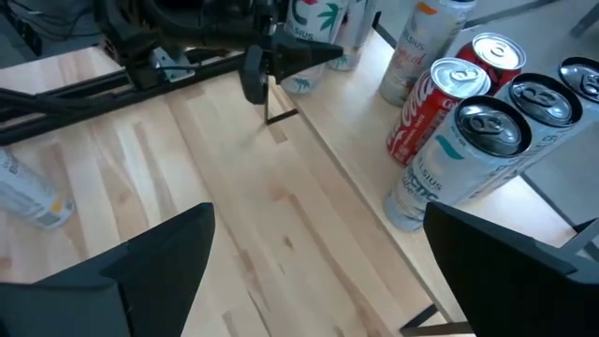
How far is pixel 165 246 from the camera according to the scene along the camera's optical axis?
2.88 inches

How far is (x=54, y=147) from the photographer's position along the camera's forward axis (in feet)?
1.667

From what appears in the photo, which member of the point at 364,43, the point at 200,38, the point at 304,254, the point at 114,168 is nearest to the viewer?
the point at 200,38

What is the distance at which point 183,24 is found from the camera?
1.058 ft

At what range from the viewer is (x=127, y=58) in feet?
1.637

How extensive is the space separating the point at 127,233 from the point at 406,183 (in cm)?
39.9

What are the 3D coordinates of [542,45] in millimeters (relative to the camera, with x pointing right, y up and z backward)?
(1733, 859, -2132)

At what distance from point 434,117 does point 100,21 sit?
480 millimetres

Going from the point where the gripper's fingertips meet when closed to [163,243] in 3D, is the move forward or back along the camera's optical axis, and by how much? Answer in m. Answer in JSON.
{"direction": "back", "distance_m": 0.036}

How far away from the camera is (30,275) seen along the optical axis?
0.409 metres

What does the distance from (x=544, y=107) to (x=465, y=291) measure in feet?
0.688

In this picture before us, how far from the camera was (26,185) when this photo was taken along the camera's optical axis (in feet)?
1.201

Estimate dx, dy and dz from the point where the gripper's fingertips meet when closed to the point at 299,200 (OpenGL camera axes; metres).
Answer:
(-0.008, -0.037, -0.389)

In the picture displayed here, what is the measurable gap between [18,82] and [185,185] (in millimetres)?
397

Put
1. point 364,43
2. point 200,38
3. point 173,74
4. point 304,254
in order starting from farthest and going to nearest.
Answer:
point 173,74 > point 304,254 > point 364,43 > point 200,38

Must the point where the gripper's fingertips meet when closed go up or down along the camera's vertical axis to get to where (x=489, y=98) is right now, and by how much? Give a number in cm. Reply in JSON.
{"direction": "up", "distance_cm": 6.9}

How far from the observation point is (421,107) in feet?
0.964

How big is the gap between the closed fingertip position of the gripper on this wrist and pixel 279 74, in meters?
0.243

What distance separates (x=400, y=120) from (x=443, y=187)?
0.116m

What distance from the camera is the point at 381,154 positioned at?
0.379 m

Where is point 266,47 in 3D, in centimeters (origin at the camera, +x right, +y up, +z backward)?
(-3.1, 11.9, -30.3)

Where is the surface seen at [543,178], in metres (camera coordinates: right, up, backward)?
(1.283, -0.060, -1.573)

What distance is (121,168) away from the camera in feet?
1.641

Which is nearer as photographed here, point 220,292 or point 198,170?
point 220,292

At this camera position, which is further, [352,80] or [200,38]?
[352,80]

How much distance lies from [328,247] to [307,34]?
0.300 meters

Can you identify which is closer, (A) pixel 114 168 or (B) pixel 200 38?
(B) pixel 200 38
